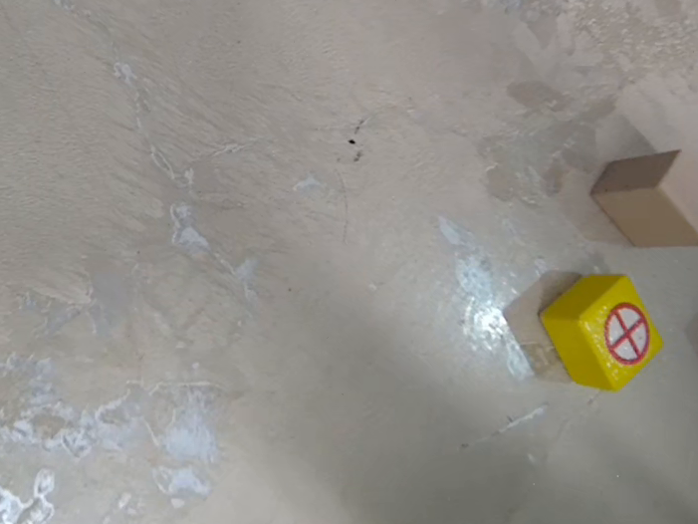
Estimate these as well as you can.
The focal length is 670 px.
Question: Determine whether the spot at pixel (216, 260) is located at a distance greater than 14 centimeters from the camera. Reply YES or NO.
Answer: YES.

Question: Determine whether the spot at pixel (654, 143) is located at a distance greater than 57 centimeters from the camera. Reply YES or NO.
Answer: NO.

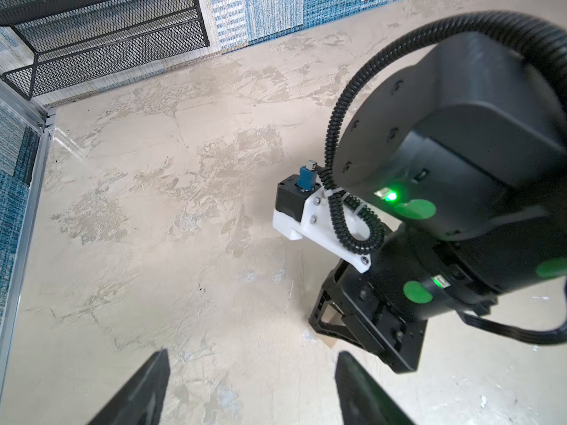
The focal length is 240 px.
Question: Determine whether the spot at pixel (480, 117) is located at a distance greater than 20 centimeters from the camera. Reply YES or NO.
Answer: NO.

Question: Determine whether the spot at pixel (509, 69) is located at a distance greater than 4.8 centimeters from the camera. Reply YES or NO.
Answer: YES.

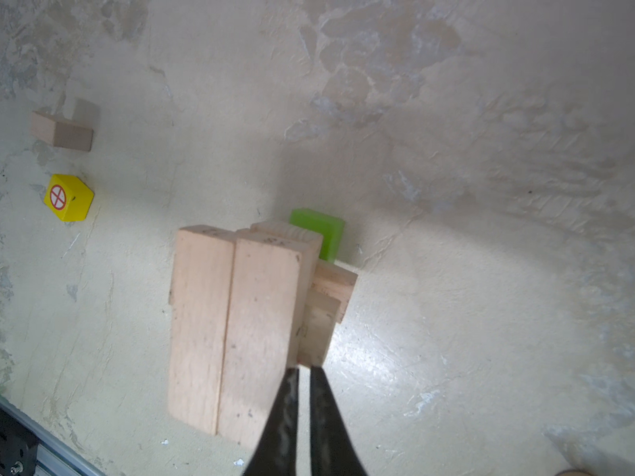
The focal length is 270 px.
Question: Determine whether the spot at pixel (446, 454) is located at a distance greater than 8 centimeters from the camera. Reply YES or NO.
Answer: YES.

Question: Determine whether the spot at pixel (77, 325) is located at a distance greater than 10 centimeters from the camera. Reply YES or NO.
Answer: YES.

